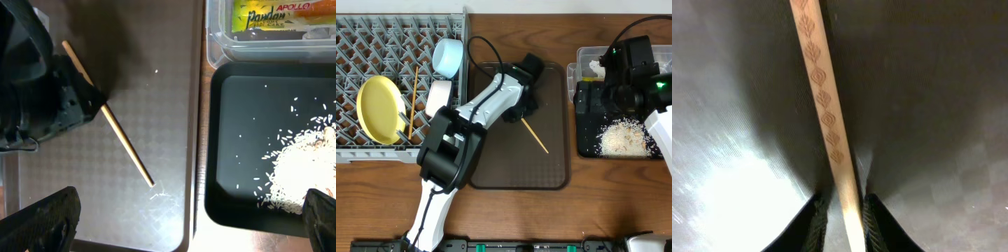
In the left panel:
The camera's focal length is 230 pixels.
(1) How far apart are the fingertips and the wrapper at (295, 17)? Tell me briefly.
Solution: Something like 0.240m.
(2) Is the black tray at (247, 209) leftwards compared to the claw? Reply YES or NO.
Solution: NO
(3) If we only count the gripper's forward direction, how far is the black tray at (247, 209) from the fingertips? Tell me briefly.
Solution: Approximately 0.149m.
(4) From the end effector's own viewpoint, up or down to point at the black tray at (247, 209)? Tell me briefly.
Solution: Shift down, then it points at the black tray at (247, 209).
